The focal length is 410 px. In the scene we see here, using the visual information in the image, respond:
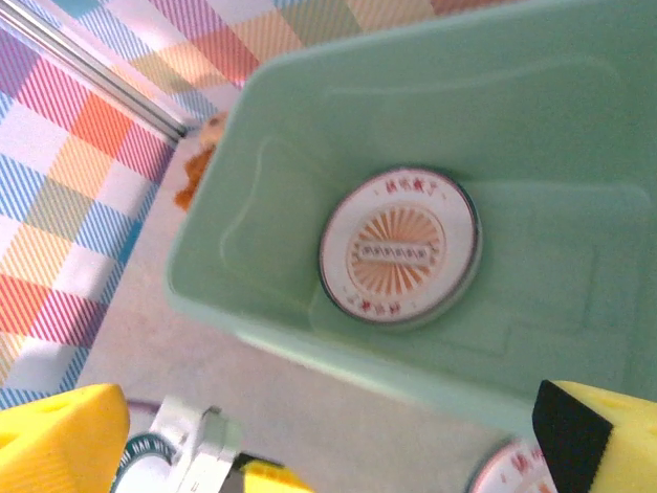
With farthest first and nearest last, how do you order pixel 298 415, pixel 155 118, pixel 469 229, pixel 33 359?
pixel 155 118 > pixel 33 359 > pixel 298 415 > pixel 469 229

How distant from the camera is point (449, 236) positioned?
412 mm

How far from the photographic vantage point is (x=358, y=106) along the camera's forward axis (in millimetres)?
397

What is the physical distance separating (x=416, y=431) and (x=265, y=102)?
1.132ft

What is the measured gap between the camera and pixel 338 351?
0.782 feet

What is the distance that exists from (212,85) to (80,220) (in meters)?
0.346

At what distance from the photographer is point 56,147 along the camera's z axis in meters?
0.697

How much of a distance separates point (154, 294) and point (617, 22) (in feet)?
2.157

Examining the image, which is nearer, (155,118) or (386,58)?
(386,58)

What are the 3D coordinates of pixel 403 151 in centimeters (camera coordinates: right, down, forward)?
(8.0, -10.2, 43.9)

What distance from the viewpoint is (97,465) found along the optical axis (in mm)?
82

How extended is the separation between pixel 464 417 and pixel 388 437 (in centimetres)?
22.1

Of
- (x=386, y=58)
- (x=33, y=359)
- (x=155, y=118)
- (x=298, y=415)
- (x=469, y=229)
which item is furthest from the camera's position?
(x=155, y=118)

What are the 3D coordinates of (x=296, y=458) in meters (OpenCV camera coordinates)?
(-0.034, 0.223, 0.428)

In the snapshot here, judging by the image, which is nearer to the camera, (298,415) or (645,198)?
(645,198)

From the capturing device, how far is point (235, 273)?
40.1cm

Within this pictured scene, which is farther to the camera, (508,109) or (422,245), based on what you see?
(422,245)

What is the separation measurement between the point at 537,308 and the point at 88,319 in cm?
76.0

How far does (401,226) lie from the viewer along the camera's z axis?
1.466 ft

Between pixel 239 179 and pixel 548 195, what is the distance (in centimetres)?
29.9

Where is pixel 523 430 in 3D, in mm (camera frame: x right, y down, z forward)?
(84, 79, 176)

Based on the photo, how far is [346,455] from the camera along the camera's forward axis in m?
0.401

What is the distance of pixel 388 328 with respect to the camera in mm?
425
